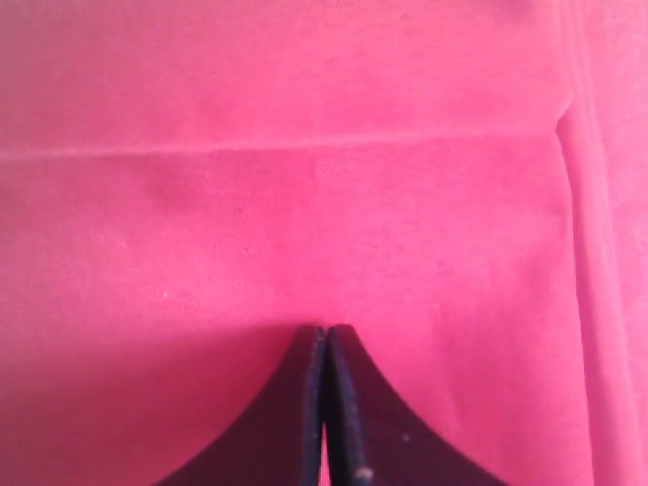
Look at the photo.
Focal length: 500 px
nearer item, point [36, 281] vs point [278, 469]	Point [278, 469].
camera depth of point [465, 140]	12.4 cm.
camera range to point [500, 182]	12.5 cm.
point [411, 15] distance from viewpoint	12.1 cm.
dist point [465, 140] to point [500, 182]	1.4 cm.
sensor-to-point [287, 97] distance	11.6 cm.
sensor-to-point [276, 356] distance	11.5 cm.
